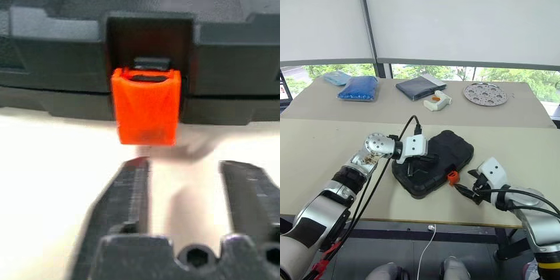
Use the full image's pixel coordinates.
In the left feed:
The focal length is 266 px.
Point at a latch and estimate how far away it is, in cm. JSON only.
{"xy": [145, 107], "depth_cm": 10.9}
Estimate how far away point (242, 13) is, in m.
0.100
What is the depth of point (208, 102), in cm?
12.7
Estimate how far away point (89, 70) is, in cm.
10.8
